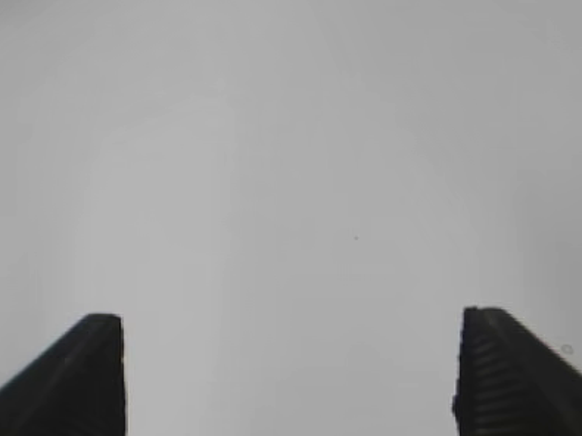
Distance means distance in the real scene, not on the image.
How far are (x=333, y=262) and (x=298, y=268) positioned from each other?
0.067ft

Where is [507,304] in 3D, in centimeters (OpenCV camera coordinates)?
(11.9, 4.7, 39.6)

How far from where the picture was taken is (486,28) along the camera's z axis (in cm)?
52.9

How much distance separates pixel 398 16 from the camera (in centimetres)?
53.0

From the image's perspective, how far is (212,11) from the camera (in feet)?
1.707

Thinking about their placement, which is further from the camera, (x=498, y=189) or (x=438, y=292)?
(x=498, y=189)

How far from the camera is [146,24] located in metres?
0.507

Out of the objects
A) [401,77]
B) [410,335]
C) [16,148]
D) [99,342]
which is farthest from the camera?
[401,77]

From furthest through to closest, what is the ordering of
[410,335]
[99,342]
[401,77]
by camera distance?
[401,77] > [410,335] > [99,342]

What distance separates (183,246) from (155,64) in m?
0.147

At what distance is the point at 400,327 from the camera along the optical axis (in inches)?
15.13

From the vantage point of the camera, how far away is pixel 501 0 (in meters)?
0.549

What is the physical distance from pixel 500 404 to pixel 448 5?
48.6 centimetres

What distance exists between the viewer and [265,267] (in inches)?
15.76

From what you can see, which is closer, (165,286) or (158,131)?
(165,286)

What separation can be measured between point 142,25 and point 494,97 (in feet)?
0.812

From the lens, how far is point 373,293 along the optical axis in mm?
395

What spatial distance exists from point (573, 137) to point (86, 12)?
34.3 cm

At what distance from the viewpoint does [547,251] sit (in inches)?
16.48

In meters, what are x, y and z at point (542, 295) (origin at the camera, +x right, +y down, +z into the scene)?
(0.140, 0.043, 0.402)

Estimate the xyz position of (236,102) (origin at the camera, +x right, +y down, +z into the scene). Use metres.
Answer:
(-0.035, -0.075, 0.471)

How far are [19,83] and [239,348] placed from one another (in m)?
0.233

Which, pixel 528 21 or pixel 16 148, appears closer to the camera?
pixel 16 148
